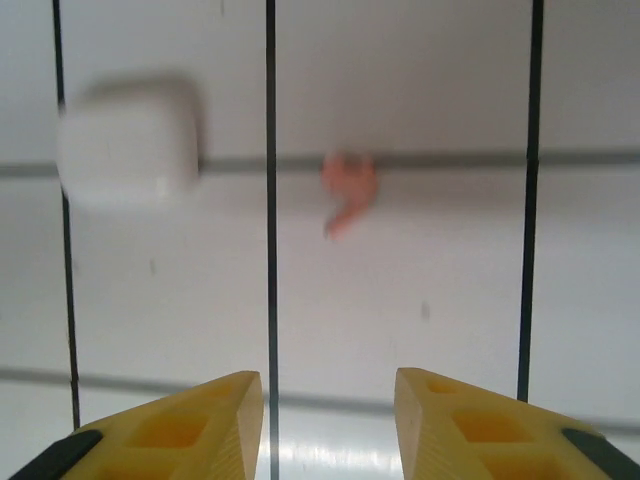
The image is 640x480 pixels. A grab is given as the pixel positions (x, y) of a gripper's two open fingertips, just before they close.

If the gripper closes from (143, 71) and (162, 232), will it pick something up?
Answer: Yes

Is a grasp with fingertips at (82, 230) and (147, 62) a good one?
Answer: Yes

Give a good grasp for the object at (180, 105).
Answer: [[48, 153], [235, 142]]

